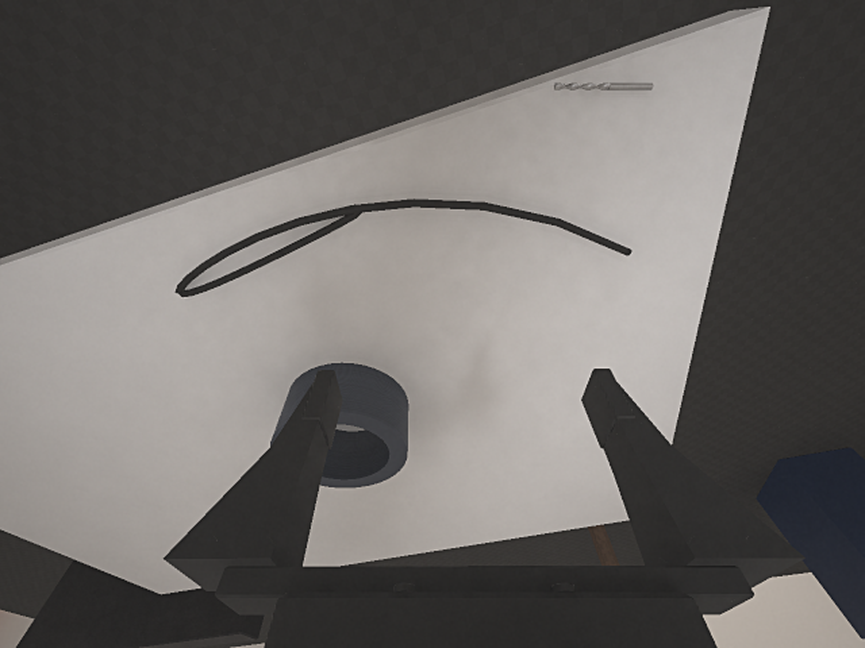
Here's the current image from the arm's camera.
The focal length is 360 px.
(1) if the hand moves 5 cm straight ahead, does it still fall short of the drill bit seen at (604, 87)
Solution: yes
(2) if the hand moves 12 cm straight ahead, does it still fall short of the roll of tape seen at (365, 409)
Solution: no
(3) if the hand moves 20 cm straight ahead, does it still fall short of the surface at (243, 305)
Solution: no
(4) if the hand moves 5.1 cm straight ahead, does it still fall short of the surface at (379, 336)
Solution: yes
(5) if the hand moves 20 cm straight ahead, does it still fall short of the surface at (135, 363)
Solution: no
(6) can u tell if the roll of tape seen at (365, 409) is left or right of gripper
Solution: The roll of tape seen at (365, 409)? left.
